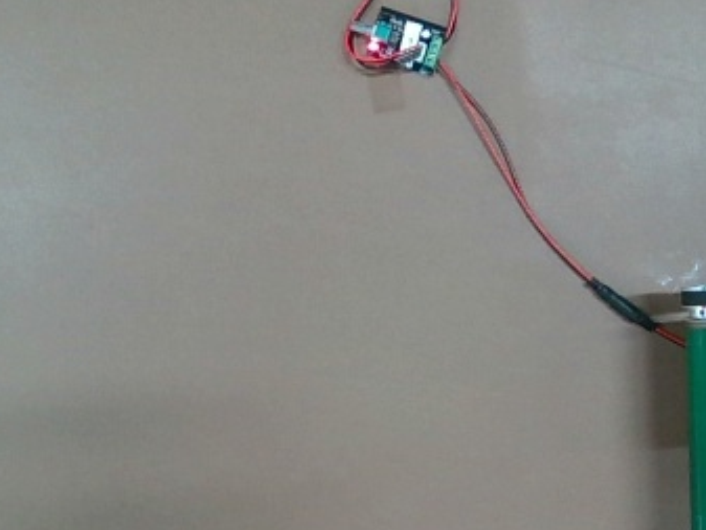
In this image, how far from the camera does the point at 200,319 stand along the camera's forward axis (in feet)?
1.990

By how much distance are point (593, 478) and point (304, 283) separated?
26.3 cm

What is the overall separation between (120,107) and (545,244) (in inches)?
12.67

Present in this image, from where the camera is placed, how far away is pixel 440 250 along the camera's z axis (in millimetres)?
595

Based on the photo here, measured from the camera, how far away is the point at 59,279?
61.1 centimetres

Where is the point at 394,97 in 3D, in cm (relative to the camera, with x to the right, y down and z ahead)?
(3.1, -11.9, 59.3)

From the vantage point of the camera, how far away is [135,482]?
0.614m

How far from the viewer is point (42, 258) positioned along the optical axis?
24.04 inches

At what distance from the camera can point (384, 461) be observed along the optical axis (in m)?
0.604

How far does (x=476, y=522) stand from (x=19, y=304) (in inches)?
14.92

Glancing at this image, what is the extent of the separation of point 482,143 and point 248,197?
0.174 m

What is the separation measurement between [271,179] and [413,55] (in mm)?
133

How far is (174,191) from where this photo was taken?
0.604 metres

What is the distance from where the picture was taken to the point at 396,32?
583 mm

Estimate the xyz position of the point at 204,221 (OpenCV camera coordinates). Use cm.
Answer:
(-10.8, -3.1, 60.4)

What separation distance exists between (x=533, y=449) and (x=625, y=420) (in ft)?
0.239

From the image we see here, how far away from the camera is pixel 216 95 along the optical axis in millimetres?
599

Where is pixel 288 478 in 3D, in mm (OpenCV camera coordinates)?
(-49, 162, 608)
